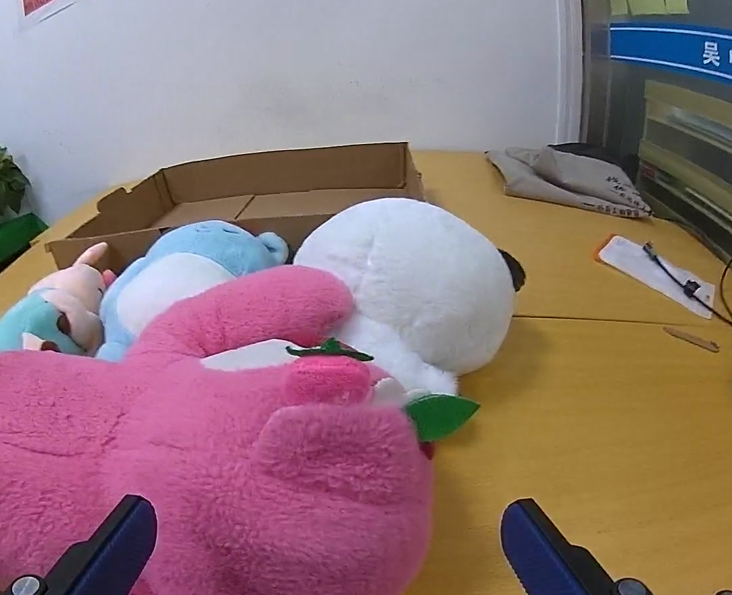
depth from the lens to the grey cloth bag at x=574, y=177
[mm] about 705 millimeters
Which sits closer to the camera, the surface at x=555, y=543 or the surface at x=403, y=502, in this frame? the surface at x=555, y=543
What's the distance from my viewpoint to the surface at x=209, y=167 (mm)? about 659 millimeters
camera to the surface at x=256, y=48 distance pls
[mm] about 867 millimeters
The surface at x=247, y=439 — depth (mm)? about 124 millimeters
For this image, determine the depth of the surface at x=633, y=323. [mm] about 372 millimeters
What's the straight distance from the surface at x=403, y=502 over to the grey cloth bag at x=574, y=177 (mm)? about 762 millimeters
